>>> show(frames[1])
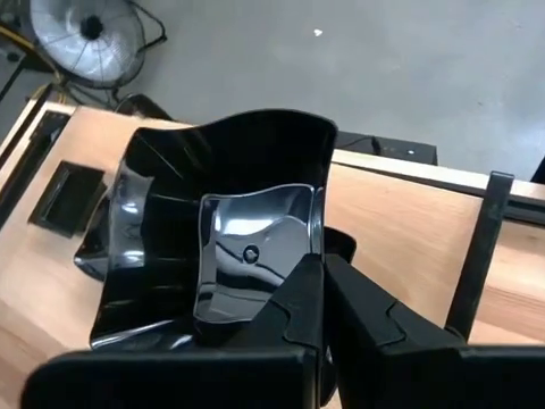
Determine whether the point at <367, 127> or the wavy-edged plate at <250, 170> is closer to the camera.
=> wavy-edged plate at <250, 170>
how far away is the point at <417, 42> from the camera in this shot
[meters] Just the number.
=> 1.47
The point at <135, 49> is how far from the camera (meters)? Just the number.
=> 1.87
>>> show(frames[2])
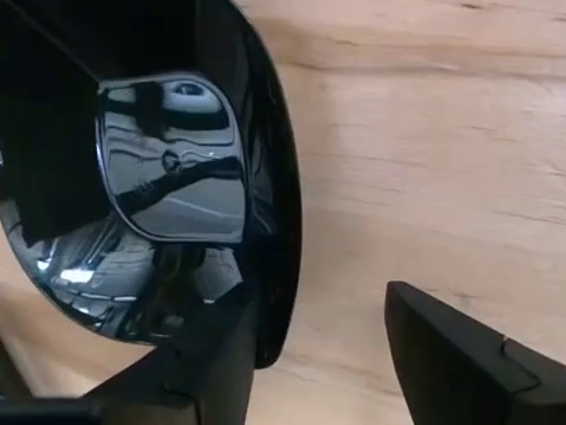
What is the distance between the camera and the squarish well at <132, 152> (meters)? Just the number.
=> 0.12
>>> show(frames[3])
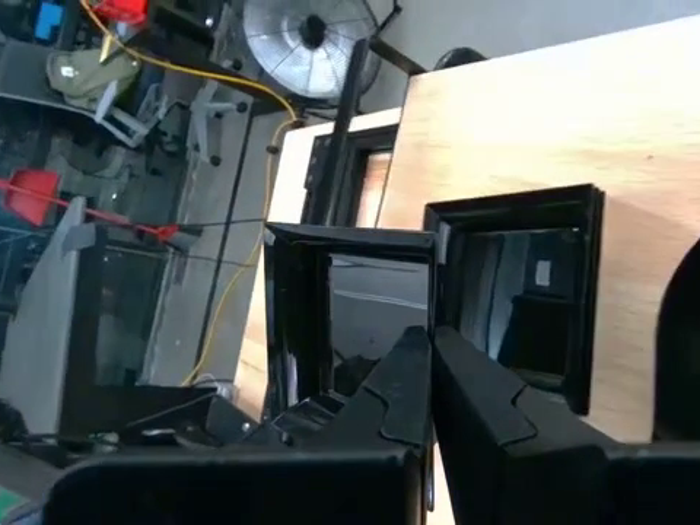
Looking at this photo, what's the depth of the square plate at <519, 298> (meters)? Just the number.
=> 0.14
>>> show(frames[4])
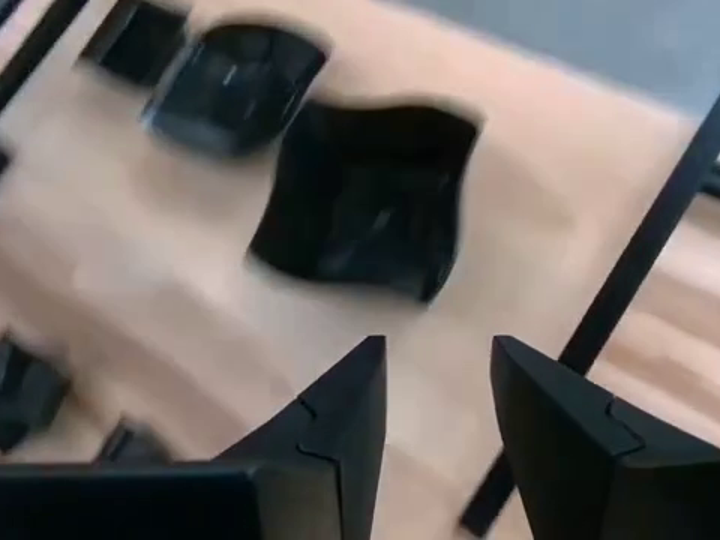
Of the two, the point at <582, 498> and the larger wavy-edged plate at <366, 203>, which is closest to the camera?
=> point at <582, 498>
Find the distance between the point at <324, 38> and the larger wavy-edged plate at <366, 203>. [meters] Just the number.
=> 0.12
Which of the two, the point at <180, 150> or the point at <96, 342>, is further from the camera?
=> point at <96, 342>
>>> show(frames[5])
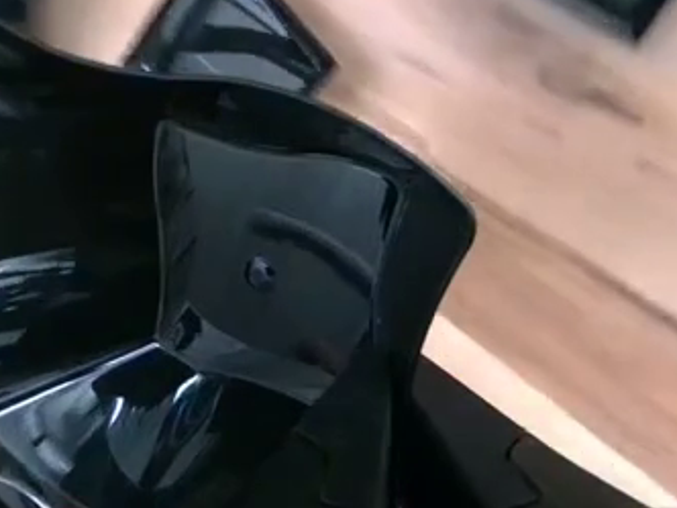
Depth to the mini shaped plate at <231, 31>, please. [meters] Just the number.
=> 0.22
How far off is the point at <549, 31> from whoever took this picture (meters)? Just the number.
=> 0.18
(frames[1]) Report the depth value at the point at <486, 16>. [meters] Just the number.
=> 1.39
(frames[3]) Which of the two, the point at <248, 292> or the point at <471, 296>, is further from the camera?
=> point at <248, 292>
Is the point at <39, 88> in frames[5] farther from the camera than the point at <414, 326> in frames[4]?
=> nope
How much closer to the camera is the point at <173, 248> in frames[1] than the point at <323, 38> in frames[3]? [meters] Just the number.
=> 1.57
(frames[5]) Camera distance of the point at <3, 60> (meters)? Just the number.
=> 0.13
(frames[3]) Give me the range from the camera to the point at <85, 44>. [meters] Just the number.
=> 2.84
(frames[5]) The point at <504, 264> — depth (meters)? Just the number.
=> 0.20
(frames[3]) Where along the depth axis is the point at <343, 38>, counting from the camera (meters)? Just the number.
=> 1.73
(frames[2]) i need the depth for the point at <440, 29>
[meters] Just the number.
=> 0.10
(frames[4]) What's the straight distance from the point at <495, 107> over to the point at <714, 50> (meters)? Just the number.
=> 1.36
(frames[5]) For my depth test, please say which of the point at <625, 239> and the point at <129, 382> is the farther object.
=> point at <625, 239>
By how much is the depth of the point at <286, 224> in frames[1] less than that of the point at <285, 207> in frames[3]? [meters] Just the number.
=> 0.44
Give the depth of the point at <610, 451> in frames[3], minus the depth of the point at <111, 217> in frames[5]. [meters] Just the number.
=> -0.10
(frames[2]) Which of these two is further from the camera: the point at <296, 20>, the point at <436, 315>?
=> point at <296, 20>
